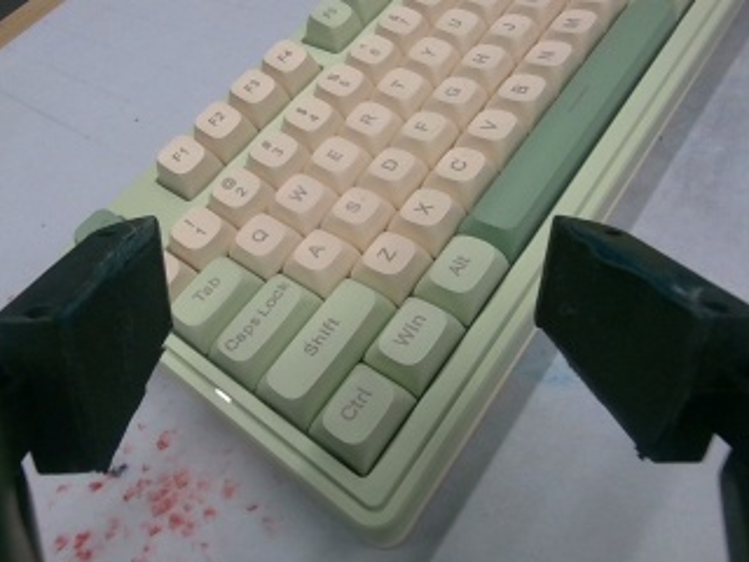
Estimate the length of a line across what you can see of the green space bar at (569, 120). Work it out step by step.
Physical size ≈ 1.7 cm
Opposite edges: (552, 107), (595, 139)
Size in pixels = √((595 - 552)² + (139 - 107)²) = 54 px
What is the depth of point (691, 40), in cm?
17.2
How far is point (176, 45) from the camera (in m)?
0.294
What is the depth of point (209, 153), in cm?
17.7
